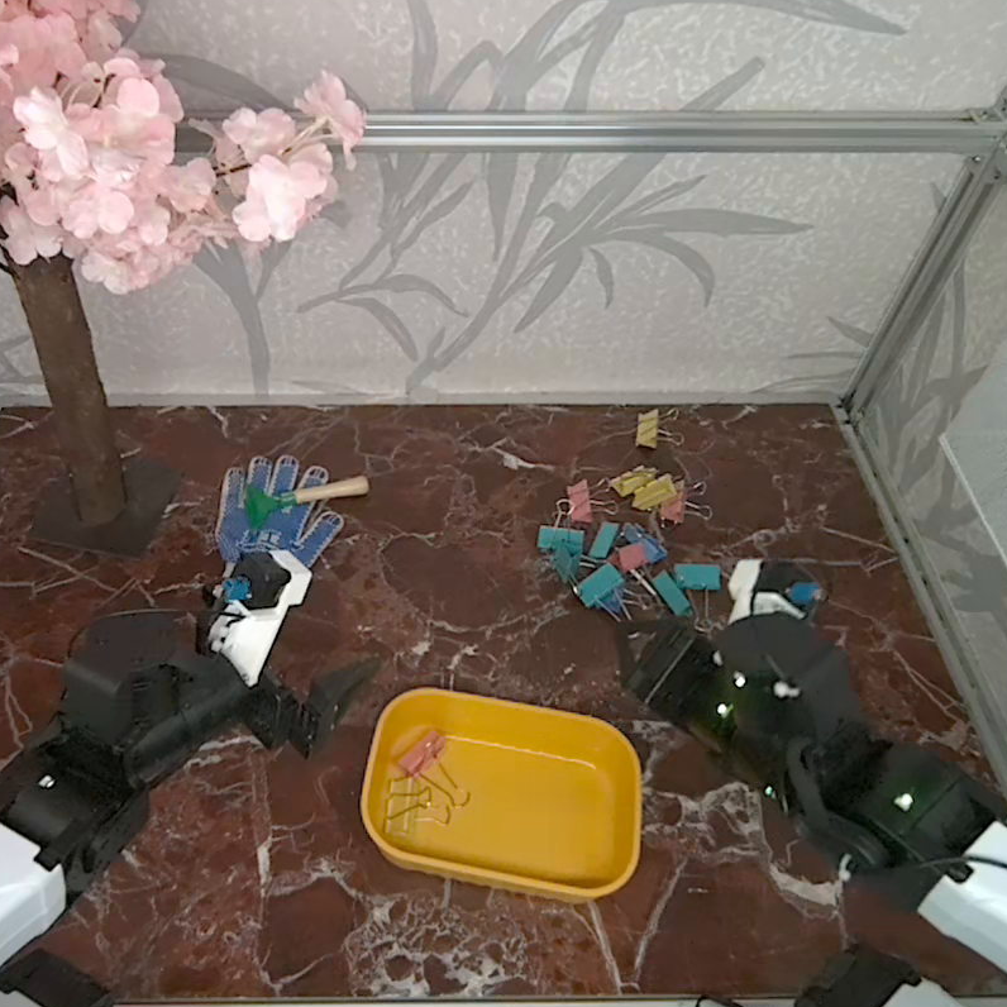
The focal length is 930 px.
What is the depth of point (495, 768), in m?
0.911
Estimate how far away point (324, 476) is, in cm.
115.5
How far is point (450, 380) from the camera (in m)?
1.253
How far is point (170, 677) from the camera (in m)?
0.581
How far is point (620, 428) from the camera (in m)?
1.208
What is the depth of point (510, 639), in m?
1.011
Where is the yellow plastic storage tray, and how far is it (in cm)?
(559, 793), 89.8 cm
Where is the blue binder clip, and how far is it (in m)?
(633, 535), 1.057 m
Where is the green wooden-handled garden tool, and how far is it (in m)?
(262, 504), 1.116 m
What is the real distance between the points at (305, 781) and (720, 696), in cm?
42.9
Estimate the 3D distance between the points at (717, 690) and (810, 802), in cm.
10.8
